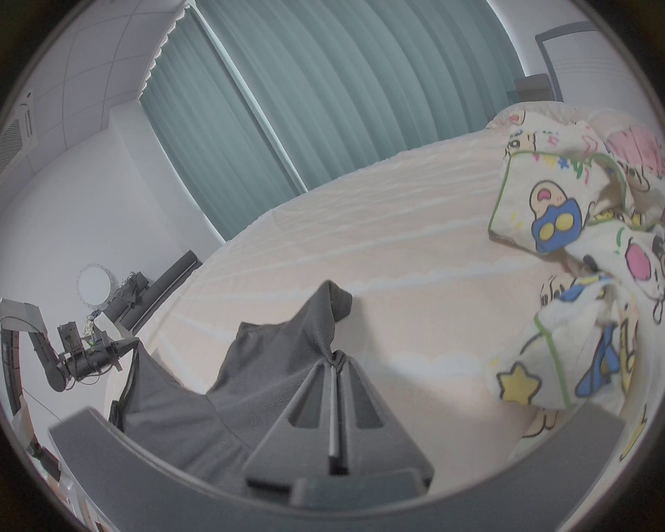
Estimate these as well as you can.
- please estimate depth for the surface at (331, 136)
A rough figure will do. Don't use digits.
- One hundred eleven centimetres
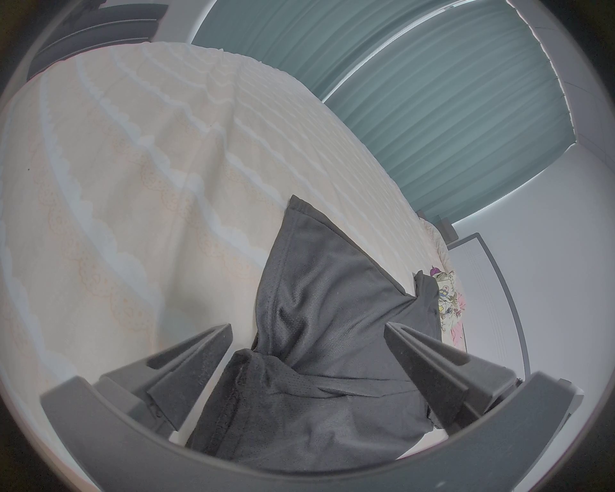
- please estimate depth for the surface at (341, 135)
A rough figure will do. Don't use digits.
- Sixty-three centimetres
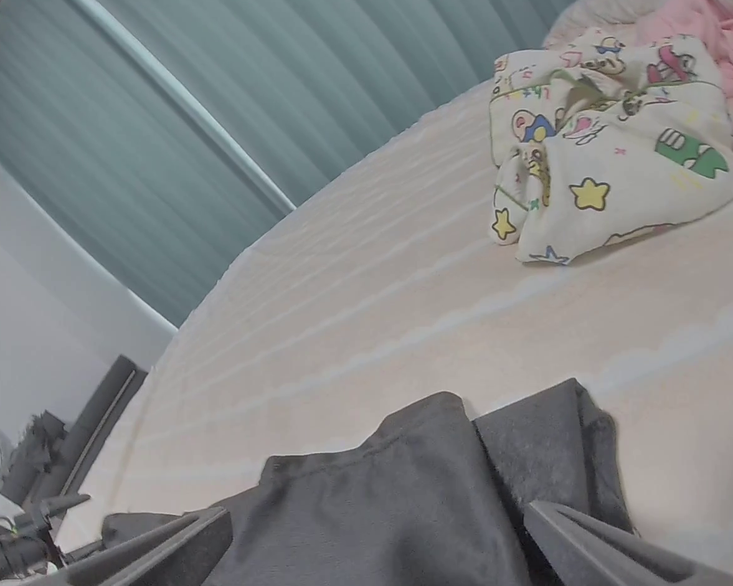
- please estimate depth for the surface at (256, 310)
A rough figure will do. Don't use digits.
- Fifty-seven centimetres
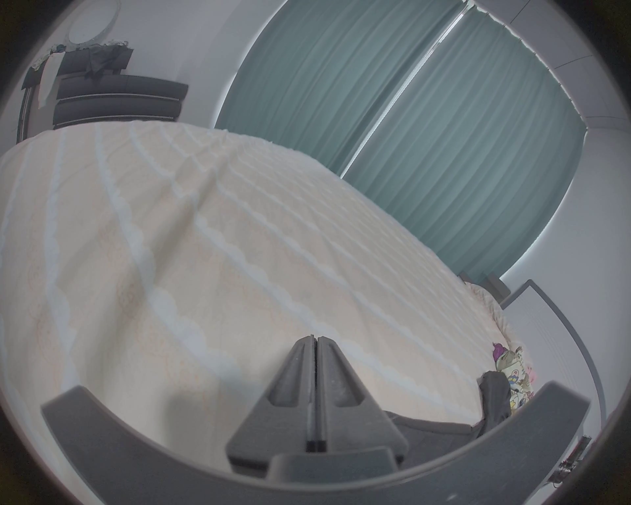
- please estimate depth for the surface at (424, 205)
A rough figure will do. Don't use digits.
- One hundred twenty-two centimetres
